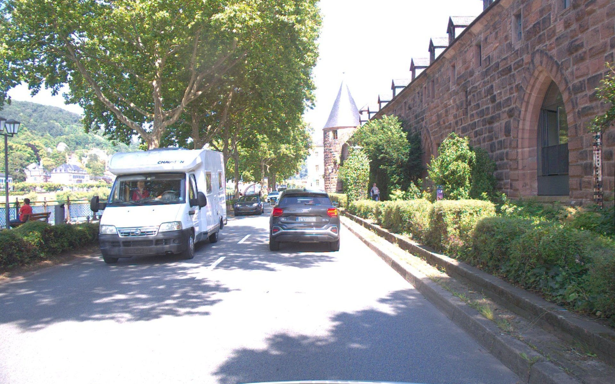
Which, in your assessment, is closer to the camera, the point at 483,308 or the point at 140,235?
the point at 483,308

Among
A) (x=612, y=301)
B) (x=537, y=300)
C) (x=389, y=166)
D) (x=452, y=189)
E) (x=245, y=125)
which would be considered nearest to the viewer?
(x=612, y=301)

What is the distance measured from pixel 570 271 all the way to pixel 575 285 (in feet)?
0.96

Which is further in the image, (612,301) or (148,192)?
(148,192)

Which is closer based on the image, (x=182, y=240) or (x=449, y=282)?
(x=449, y=282)

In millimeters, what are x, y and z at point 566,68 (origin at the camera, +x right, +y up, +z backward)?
(8469, 3813, -17240)

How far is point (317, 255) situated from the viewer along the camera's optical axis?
1218 cm

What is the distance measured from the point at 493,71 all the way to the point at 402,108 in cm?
1927

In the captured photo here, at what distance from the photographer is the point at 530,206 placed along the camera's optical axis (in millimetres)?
19825

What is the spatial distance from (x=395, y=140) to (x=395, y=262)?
26.7 metres

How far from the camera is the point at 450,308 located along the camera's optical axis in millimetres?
6593

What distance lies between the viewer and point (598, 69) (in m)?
15.5

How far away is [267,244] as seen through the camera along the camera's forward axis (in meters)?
14.6

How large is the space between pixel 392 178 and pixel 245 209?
10635mm

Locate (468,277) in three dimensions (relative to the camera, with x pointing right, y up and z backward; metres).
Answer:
(2.24, -1.21, -7.40)

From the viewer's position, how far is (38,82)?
93.4 feet

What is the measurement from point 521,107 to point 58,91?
84.5 ft

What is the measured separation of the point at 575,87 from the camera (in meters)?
16.7

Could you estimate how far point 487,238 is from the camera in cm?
711

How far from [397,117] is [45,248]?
35701mm

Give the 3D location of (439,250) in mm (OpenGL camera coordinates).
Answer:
(2393, -1097, -9706)

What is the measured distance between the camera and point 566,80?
17.2 m

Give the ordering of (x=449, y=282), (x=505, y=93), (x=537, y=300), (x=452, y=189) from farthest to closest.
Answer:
1. (x=452, y=189)
2. (x=505, y=93)
3. (x=449, y=282)
4. (x=537, y=300)
